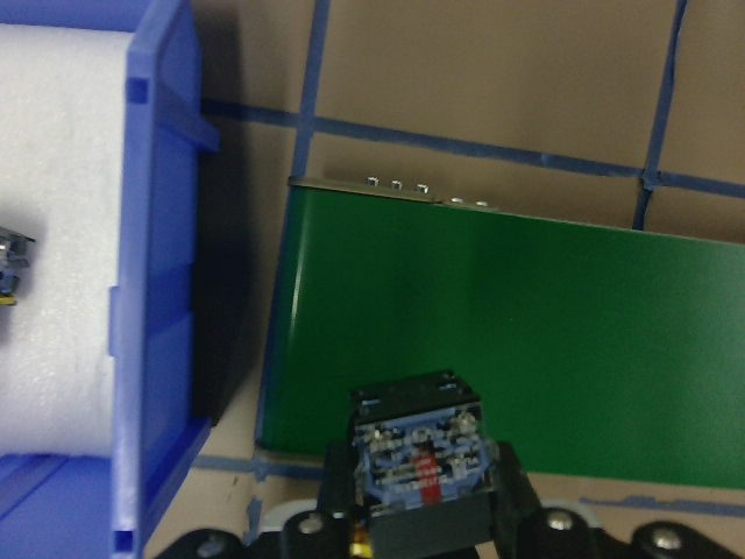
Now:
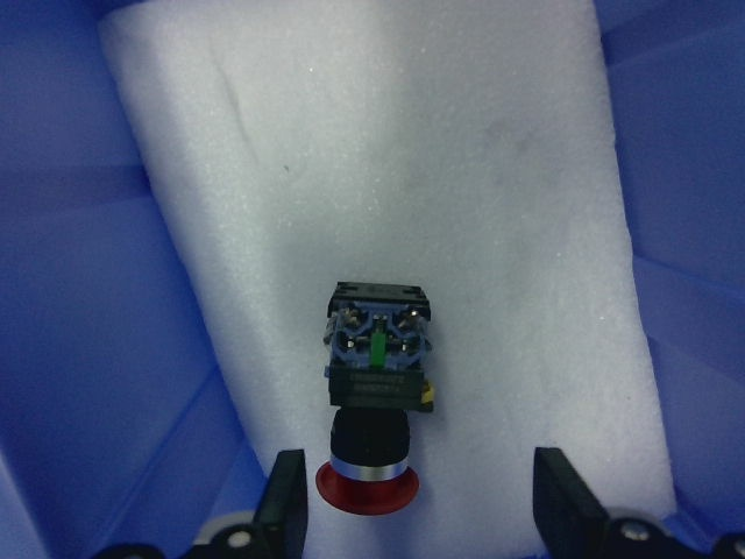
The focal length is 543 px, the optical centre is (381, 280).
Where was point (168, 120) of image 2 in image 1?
out of view
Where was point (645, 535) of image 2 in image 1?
on the gripper
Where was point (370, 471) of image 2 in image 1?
out of view
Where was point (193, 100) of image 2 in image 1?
out of view
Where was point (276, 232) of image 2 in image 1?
out of view
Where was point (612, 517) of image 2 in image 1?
on the gripper
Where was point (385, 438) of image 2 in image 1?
out of view
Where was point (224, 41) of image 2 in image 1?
out of view
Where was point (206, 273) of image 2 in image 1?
out of view
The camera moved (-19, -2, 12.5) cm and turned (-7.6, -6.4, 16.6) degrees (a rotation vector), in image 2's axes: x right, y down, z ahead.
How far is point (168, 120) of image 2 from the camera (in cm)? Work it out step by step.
In image 1: out of view, so can't triangulate
Estimated depth ≈ 20.0 cm
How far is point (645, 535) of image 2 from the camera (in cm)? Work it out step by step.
In image 1: it moves with the camera, so can't triangulate
Estimated depth ≈ 10.3 cm
